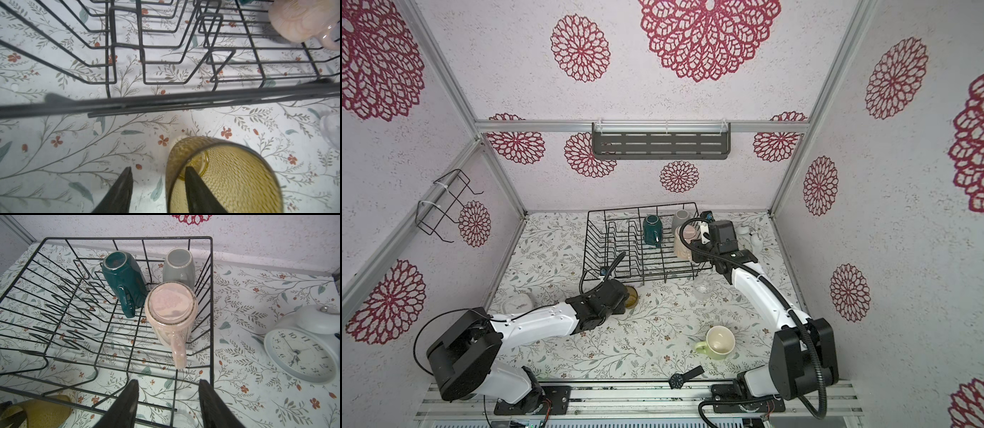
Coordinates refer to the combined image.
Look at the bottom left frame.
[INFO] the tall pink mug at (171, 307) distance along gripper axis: 10.7 cm
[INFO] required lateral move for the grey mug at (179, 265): right
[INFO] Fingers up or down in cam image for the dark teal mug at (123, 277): up
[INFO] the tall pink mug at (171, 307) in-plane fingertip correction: right 0.3 cm; up 2.3 cm
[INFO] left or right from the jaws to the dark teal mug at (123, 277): left
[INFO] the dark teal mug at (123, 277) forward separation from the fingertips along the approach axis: 18.4 cm
